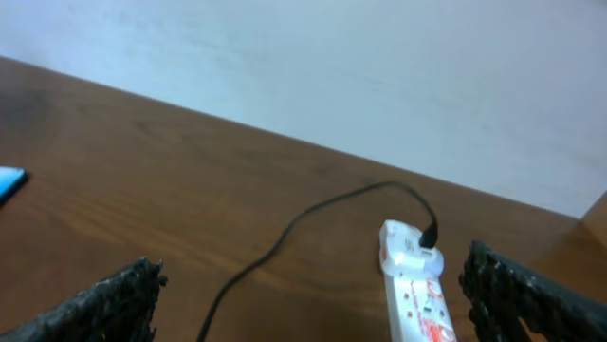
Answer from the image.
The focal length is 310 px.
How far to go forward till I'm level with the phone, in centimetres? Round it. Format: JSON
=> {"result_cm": 26}
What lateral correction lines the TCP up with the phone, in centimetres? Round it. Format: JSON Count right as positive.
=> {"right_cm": -35}
